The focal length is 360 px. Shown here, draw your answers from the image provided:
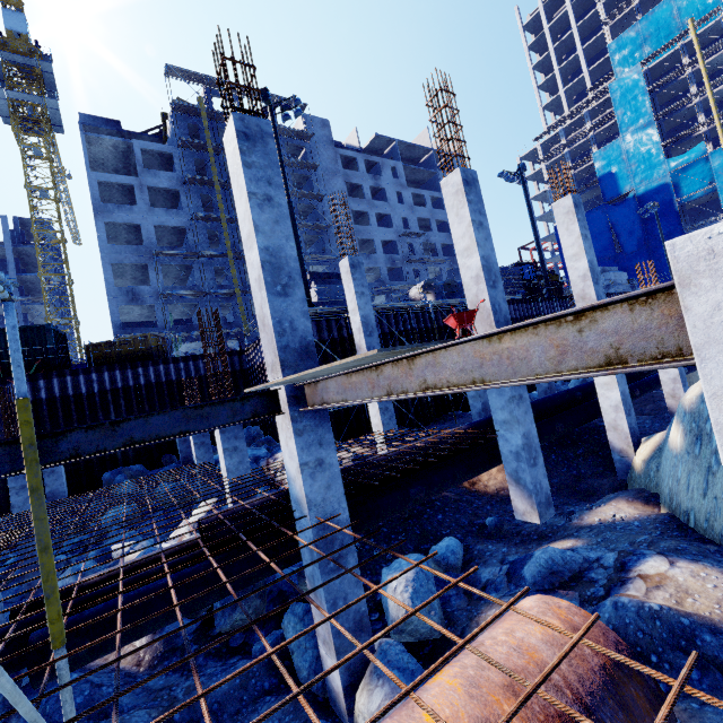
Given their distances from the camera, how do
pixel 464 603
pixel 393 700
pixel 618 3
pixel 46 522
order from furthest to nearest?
1. pixel 618 3
2. pixel 464 603
3. pixel 46 522
4. pixel 393 700

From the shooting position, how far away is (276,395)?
530 centimetres

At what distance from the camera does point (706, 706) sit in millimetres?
3439

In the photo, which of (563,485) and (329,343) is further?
(329,343)

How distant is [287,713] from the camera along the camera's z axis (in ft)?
16.9

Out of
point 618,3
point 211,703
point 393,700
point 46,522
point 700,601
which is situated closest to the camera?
point 393,700

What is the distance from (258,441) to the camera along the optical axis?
17812mm

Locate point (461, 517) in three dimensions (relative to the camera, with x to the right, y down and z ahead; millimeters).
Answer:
(2716, 4250, 9820)

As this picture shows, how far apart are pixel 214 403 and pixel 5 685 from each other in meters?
3.29

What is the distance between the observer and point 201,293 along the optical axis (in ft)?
117

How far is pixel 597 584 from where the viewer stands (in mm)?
5609

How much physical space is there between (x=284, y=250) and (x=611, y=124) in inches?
2861

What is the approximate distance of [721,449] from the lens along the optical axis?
1.41 m

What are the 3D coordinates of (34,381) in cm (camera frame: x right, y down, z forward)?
(-1537, 93, 1698)

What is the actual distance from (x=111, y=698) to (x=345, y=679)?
11.9ft

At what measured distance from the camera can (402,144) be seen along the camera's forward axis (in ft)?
188

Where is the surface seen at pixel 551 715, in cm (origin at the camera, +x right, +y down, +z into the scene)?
(116, 216, 221)

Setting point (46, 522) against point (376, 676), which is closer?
point (46, 522)

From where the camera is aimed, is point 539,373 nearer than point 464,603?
Yes

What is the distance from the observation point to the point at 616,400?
34.9 ft

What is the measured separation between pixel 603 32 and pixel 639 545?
8039cm

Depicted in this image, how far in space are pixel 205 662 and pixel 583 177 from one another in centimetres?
7901

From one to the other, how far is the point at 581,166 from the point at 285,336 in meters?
77.1
